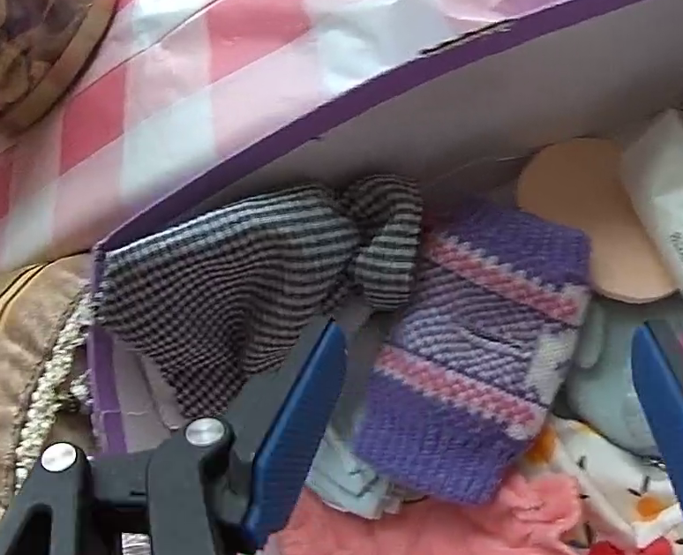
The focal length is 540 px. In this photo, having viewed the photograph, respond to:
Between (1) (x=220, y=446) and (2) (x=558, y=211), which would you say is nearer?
(1) (x=220, y=446)

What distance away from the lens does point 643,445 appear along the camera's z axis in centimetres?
19.8

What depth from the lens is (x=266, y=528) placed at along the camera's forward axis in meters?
0.08

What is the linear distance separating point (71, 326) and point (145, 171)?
7.9 cm

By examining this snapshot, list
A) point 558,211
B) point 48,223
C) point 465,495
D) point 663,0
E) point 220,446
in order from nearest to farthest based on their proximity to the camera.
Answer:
point 220,446 → point 663,0 → point 465,495 → point 558,211 → point 48,223

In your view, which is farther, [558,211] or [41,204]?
[41,204]

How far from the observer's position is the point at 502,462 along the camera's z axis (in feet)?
0.68

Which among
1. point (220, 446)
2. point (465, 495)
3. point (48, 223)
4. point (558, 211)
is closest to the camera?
point (220, 446)

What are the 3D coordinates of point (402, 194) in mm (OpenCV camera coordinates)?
(25, -34, 219)

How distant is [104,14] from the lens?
295 millimetres

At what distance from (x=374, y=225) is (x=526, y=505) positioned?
13.1cm

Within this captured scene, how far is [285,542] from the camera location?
250 millimetres

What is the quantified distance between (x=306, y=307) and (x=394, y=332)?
3.9cm

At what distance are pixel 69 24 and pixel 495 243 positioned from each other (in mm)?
277

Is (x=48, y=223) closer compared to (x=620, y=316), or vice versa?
(x=620, y=316)

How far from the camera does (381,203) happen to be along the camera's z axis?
22.0cm

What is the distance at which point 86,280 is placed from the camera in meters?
0.24

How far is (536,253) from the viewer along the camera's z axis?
0.675 feet

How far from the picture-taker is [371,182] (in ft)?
0.73

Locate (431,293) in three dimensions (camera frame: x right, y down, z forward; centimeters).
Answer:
(3.7, 0.7, 22.1)

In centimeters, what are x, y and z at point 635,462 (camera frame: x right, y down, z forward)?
(12.0, 8.6, 20.1)

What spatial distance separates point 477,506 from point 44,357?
0.19 m

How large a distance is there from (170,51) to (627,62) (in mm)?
225
